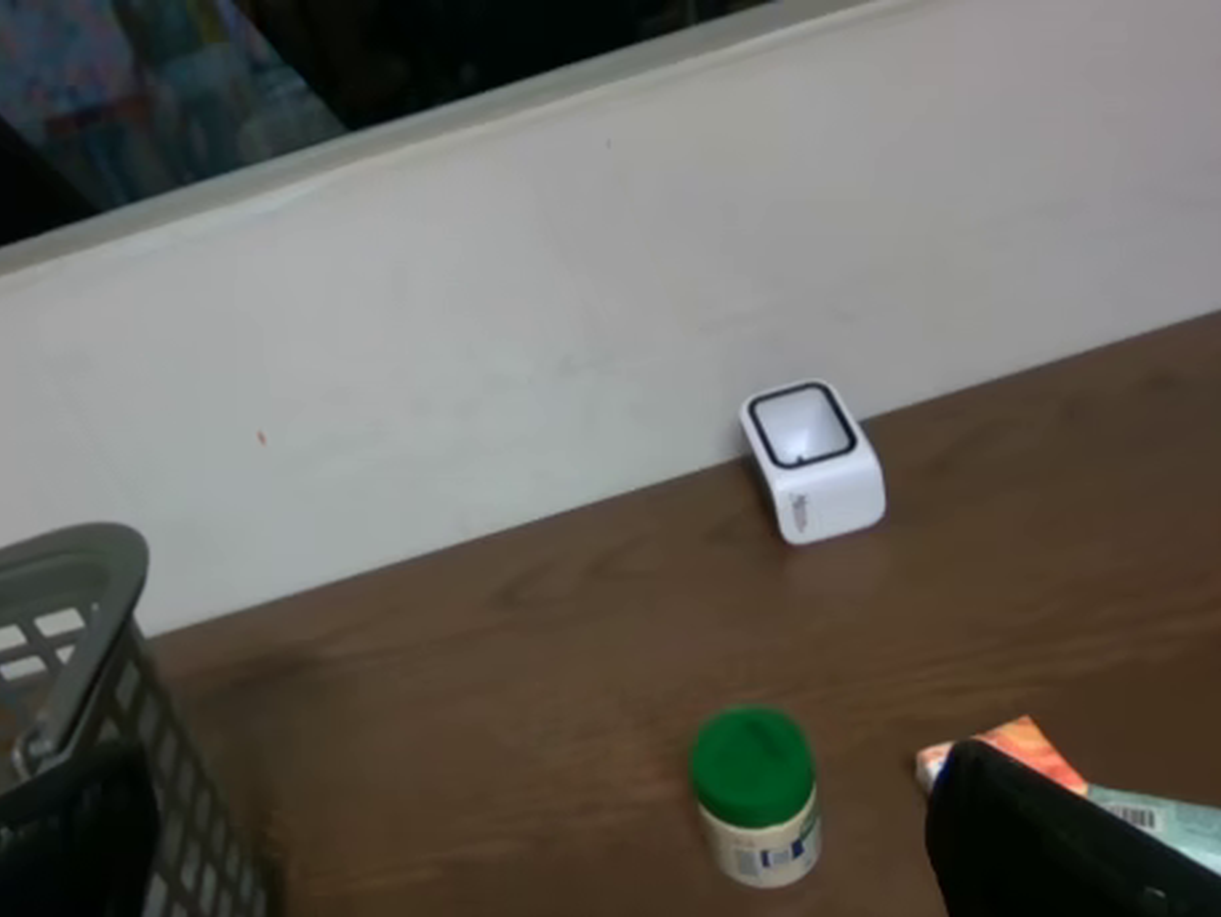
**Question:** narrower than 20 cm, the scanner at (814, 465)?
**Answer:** Yes

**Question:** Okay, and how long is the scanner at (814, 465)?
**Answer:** About 13.4 cm

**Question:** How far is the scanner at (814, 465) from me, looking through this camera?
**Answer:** About 68.6 cm

